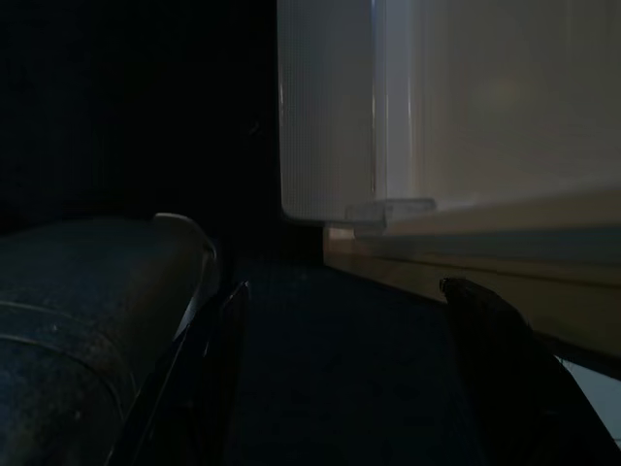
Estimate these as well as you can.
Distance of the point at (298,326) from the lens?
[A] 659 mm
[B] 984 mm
A
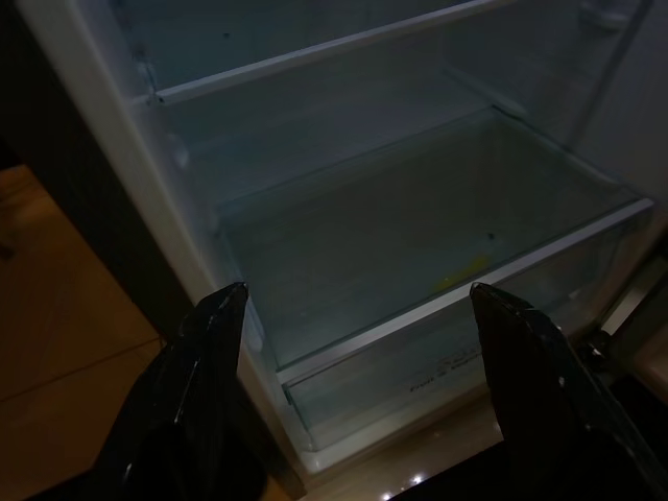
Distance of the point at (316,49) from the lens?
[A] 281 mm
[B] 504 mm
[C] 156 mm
A
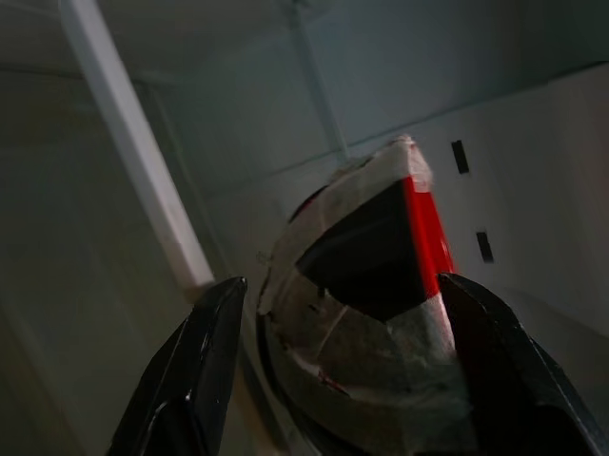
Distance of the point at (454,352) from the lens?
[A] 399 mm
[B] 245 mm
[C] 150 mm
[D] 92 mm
D
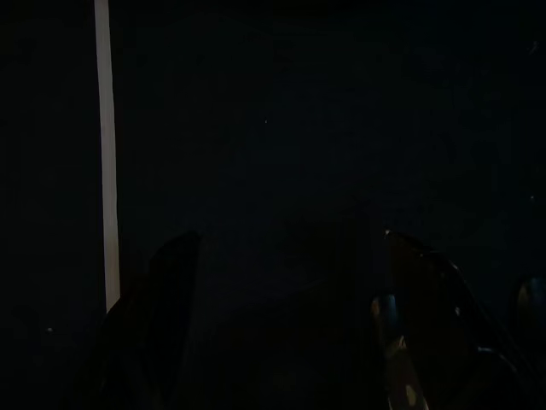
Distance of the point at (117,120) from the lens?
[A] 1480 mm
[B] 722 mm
B
